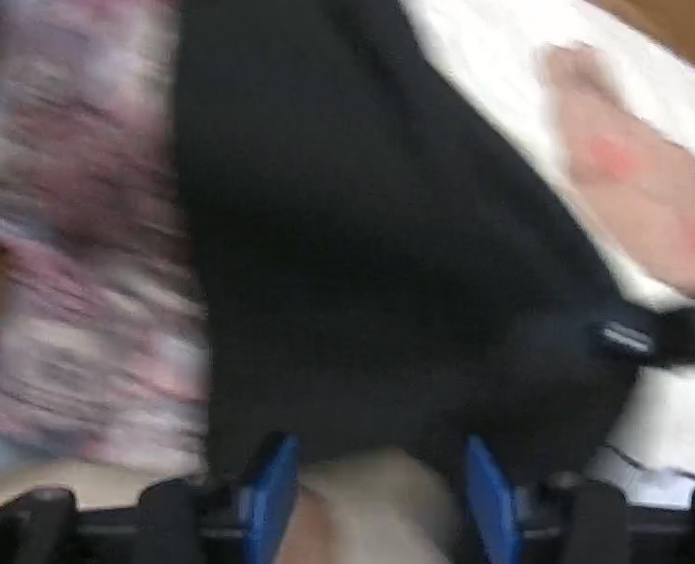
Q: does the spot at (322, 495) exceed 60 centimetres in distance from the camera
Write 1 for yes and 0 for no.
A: 0
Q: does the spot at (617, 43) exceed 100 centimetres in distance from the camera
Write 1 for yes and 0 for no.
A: 0
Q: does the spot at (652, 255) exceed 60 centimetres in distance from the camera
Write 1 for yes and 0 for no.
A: 0
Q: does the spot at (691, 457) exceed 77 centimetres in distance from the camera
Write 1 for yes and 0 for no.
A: 0
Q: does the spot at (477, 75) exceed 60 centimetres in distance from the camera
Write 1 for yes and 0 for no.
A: 0
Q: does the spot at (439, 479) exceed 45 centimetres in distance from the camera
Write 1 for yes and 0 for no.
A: 0
